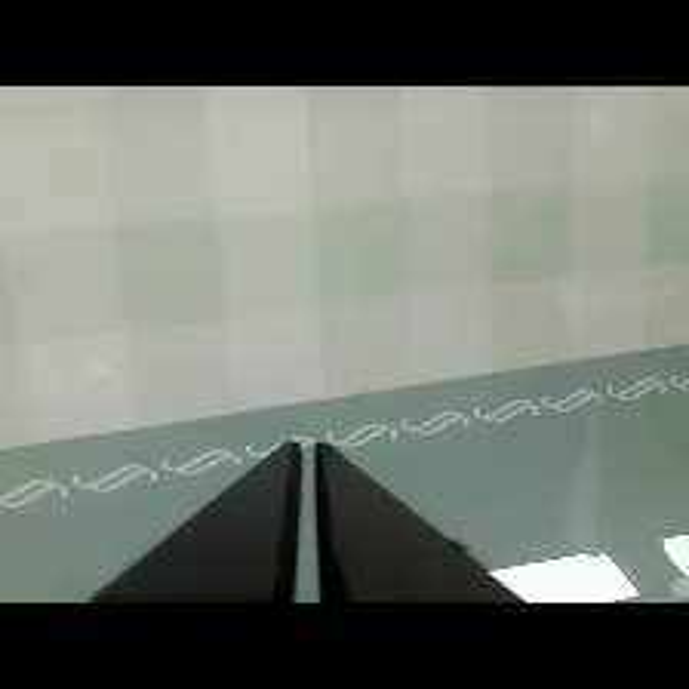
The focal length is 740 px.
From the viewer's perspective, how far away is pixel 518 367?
342 millimetres

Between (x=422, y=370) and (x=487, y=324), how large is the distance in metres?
0.036

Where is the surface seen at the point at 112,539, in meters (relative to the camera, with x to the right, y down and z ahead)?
(-0.086, 0.076, 0.305)

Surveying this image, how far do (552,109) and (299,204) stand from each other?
0.120 meters

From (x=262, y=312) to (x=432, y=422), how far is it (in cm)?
9.4

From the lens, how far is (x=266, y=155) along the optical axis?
11.51 inches

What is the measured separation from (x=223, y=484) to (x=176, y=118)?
149 mm

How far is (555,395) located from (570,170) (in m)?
0.103

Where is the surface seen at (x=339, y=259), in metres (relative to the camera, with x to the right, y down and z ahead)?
(0.008, -0.040, 0.309)

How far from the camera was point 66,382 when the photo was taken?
0.949 feet

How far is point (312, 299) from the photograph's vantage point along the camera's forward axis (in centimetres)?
30.9

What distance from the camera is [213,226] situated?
0.293m

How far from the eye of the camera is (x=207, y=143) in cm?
28.6

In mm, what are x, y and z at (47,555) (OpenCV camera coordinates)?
(-111, 81, 299)

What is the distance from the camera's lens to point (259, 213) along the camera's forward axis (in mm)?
297

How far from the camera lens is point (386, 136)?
30.4 centimetres

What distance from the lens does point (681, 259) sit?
1.161 ft

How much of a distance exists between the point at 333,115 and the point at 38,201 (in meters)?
0.119
